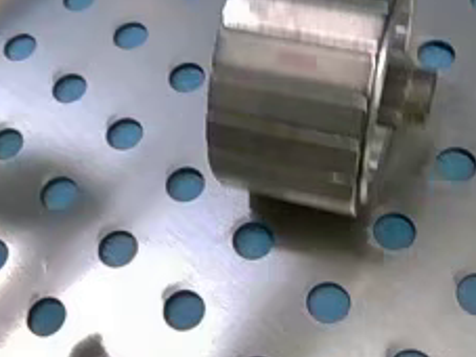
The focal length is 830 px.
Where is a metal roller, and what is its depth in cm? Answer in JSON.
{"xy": [315, 78], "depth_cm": 11.3}
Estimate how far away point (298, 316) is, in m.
0.12
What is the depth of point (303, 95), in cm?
11.4
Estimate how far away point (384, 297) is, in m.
0.12
